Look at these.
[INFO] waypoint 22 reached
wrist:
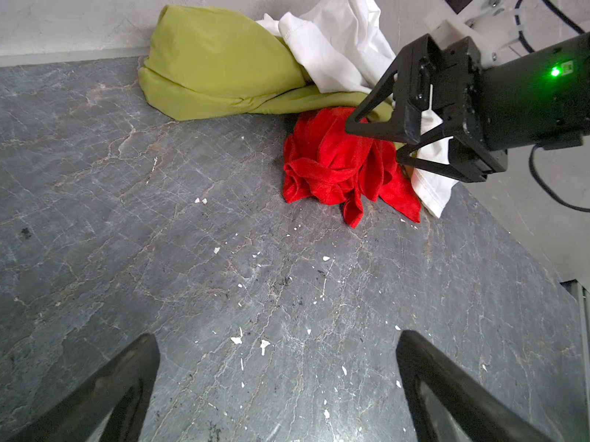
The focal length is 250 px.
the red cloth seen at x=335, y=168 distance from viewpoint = 283 millimeters
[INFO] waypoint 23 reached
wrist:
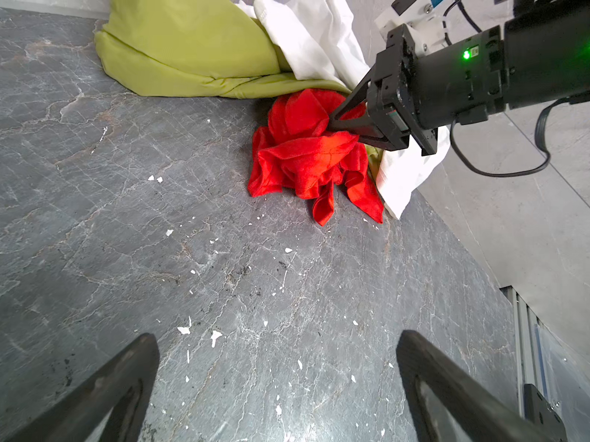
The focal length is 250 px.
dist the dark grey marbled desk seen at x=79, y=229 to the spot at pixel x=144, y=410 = 147 millimeters
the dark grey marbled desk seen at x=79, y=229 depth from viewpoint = 170 millimeters
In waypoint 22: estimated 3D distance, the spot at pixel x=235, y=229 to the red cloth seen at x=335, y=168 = 128 millimeters
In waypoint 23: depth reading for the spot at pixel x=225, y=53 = 259 millimeters
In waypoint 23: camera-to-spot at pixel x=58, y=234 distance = 162 millimeters
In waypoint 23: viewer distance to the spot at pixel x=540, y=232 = 521 millimeters
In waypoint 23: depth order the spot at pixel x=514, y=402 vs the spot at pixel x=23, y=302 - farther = The spot at pixel x=514, y=402
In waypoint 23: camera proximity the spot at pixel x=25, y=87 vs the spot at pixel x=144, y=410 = The spot at pixel x=144, y=410
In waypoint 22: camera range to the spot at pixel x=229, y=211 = 258 millimeters
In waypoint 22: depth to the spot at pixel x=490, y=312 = 362 millimeters
